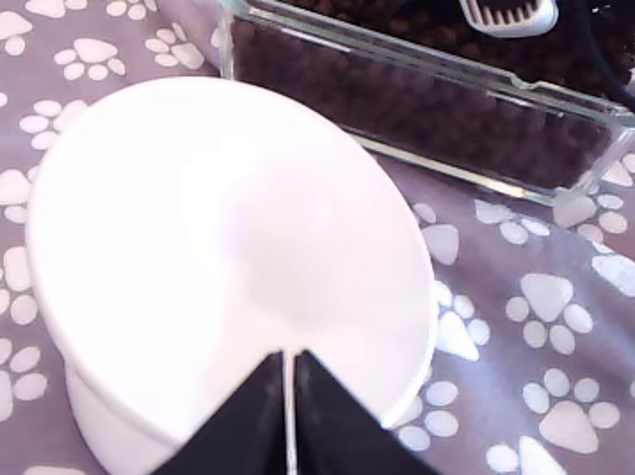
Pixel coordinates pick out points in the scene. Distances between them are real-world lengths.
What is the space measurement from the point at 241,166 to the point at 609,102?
0.143 m

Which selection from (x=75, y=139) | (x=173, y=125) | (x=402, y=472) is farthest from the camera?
(x=173, y=125)

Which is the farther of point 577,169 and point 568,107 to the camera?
point 577,169

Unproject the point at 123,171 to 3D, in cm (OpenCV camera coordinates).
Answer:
(-6.0, -2.0, 24.5)

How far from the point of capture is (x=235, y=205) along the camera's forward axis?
0.921 feet

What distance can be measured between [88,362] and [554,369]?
0.187 meters

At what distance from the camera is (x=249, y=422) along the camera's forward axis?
105 mm

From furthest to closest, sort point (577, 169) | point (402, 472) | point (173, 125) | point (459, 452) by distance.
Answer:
point (577, 169), point (459, 452), point (173, 125), point (402, 472)

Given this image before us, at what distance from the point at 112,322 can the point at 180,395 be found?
27mm

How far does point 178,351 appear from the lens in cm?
24.5

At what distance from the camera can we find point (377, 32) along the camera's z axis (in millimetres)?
336

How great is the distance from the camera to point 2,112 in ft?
1.149

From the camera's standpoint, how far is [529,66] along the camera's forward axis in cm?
34.1

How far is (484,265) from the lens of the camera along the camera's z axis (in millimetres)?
333

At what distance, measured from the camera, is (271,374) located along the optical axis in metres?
0.121

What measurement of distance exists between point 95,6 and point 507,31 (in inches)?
9.23

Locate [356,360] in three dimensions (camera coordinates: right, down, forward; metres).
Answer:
(0.012, 0.038, 0.253)

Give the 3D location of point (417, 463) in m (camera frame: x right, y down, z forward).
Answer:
(0.011, 0.026, 0.095)

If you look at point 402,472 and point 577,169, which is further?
point 577,169

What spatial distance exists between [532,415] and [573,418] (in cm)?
1.5

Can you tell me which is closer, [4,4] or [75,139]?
[75,139]

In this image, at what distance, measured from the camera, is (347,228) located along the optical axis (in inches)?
11.04

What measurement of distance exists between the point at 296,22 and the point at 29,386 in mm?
169
